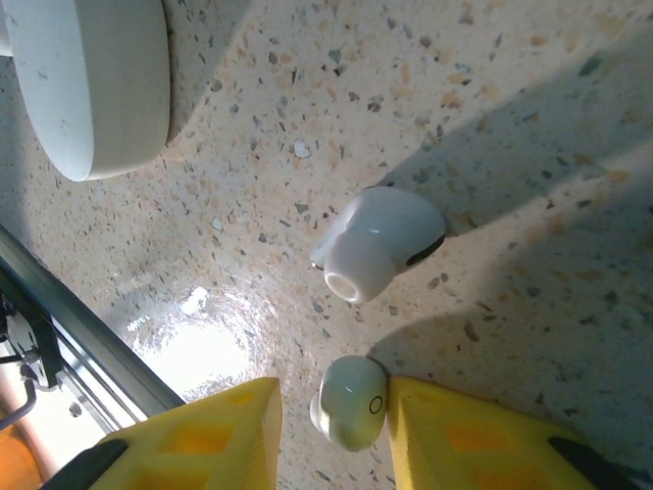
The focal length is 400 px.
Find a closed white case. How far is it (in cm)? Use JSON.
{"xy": [97, 83], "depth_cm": 9.0}
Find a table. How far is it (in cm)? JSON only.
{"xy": [531, 153], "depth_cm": 6.1}
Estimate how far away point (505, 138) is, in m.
0.06
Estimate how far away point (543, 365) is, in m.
0.07
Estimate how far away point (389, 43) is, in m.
0.07
